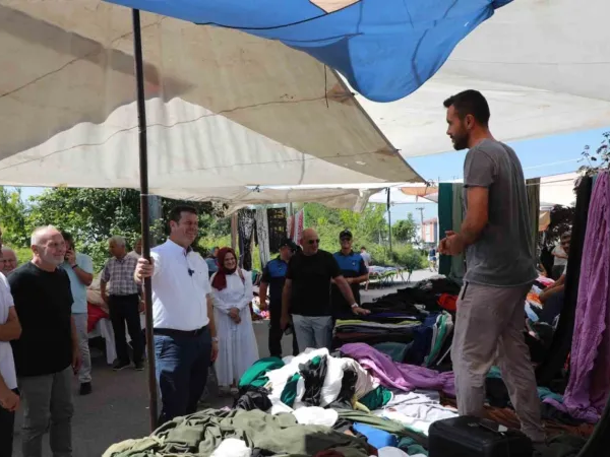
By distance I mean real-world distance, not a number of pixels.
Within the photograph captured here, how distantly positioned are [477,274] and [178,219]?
2306 mm

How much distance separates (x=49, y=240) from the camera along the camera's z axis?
359cm

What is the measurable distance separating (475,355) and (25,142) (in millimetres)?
3672

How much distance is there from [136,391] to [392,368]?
3445 mm

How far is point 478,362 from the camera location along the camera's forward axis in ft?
9.05

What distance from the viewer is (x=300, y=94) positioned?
4258mm

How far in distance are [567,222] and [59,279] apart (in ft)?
24.2

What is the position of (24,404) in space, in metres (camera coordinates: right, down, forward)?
(-1.84, 1.16, 3.51)

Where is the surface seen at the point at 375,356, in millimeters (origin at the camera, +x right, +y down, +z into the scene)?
(597, 1085, 4508)

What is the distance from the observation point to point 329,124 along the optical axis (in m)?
4.52

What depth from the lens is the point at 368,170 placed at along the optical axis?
5.24 meters

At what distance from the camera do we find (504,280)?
2748 mm

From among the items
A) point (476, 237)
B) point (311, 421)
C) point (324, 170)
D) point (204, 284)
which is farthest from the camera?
point (324, 170)

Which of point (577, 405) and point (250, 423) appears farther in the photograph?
point (577, 405)

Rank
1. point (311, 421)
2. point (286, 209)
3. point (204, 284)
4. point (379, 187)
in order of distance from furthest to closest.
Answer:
point (286, 209), point (379, 187), point (204, 284), point (311, 421)

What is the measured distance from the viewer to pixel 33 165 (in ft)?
15.1

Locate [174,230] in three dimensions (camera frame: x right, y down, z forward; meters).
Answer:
(-1.01, 0.01, 4.12)

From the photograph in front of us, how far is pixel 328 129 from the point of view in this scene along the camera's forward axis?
4566 millimetres

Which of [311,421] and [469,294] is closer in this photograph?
[469,294]

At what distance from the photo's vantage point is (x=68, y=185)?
214 inches

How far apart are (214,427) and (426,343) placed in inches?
101

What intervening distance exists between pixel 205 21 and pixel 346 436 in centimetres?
233

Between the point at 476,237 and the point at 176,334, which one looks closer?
the point at 476,237
